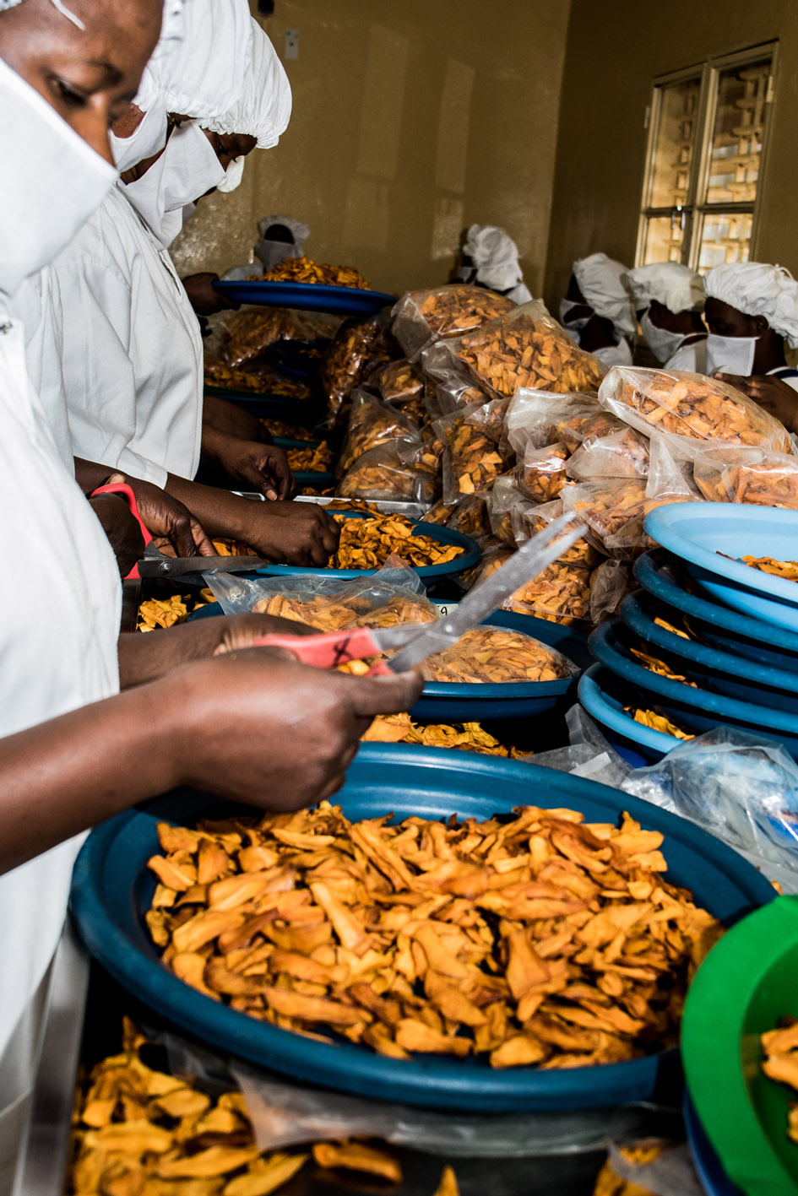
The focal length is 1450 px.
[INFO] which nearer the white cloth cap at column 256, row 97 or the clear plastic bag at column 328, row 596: clear plastic bag
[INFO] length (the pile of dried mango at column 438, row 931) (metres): 0.375
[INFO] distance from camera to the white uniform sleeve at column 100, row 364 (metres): 1.831
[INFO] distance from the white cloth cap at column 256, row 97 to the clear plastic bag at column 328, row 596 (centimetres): 72.8
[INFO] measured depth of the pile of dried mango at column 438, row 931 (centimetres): 98.6
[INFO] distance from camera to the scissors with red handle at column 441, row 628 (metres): 0.980
